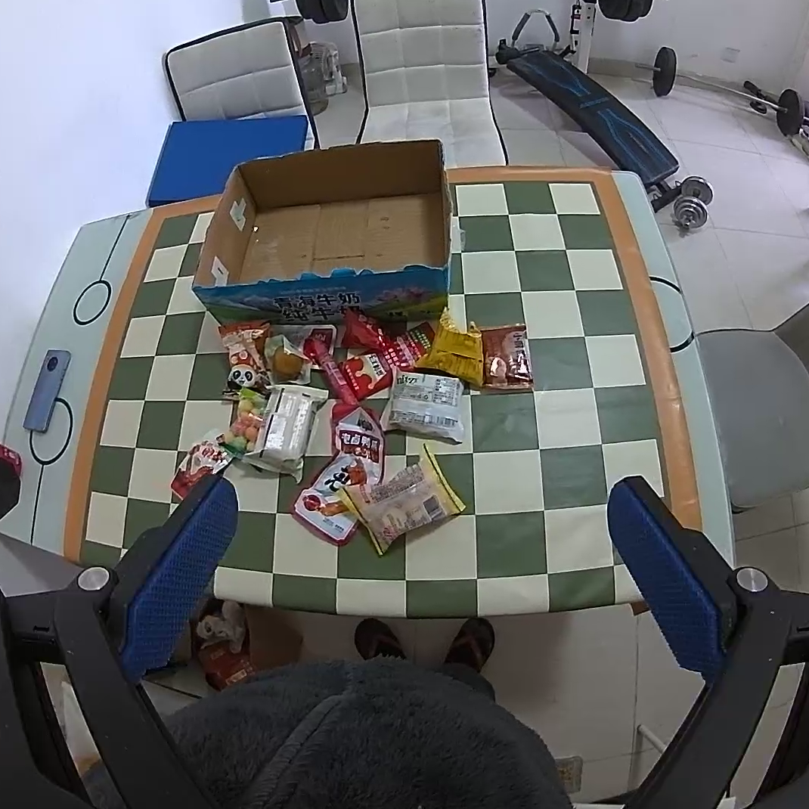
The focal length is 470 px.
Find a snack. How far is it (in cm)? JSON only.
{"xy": [417, 497], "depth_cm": 47.4}
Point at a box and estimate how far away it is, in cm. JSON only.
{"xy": [308, 235], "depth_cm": 68.0}
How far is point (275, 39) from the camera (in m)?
1.004
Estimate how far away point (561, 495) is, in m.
0.491
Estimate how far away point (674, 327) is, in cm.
57.6
